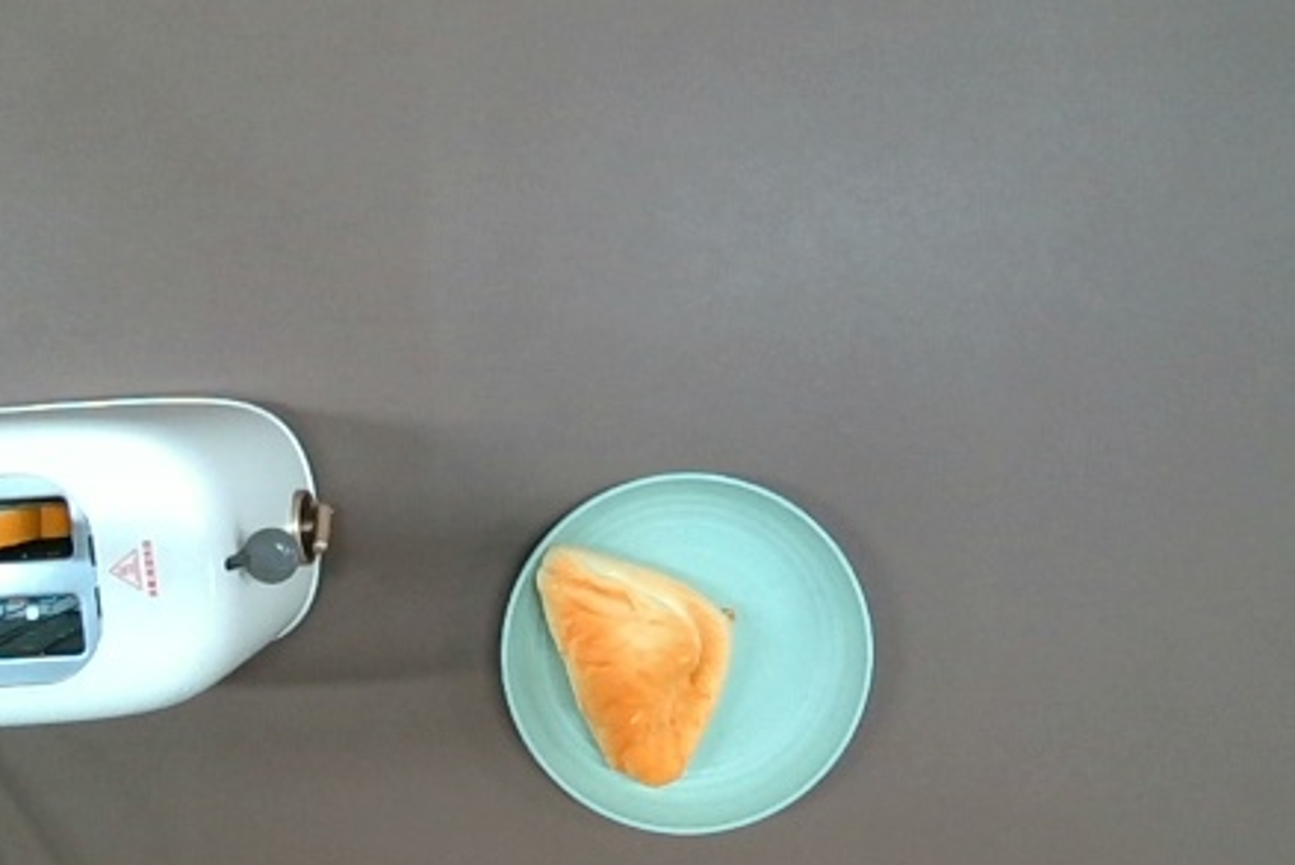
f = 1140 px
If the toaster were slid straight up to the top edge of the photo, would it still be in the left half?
Yes.
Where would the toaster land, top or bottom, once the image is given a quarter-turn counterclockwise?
Bottom.
